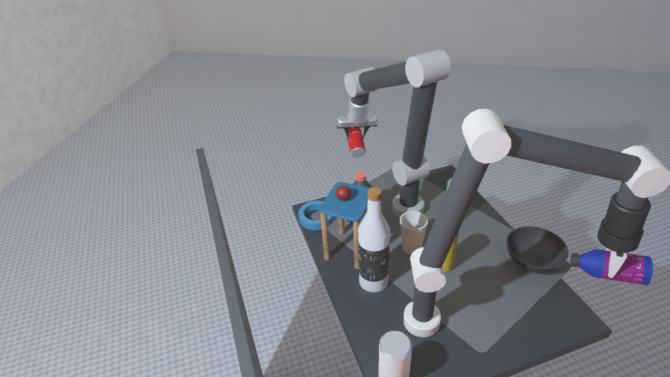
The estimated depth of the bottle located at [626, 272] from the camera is 952 millimetres.
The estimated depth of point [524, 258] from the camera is 1251 millimetres.
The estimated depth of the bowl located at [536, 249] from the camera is 1273 millimetres.
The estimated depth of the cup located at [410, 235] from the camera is 1234 millimetres.
